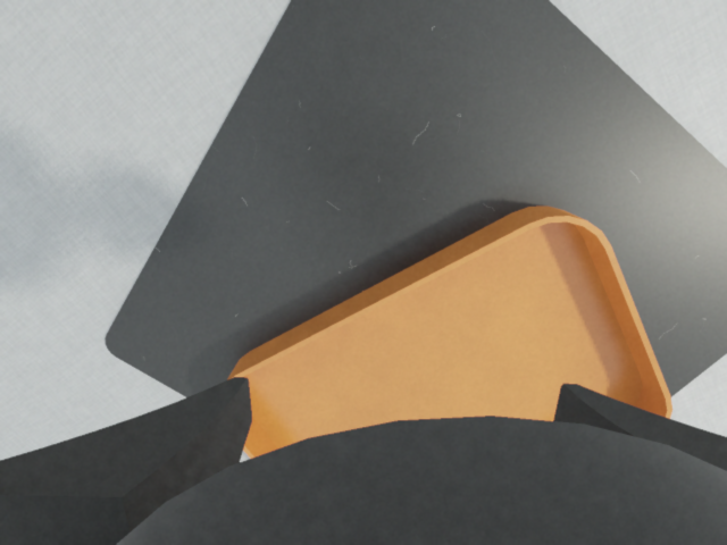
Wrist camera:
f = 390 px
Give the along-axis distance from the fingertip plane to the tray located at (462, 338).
12.1 cm

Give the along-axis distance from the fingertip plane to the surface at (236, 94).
12.7 cm

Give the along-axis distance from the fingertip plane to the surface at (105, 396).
13.3 cm

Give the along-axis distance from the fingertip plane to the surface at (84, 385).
13.3 cm

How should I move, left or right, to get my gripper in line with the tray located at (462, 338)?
right

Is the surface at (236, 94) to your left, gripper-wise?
yes

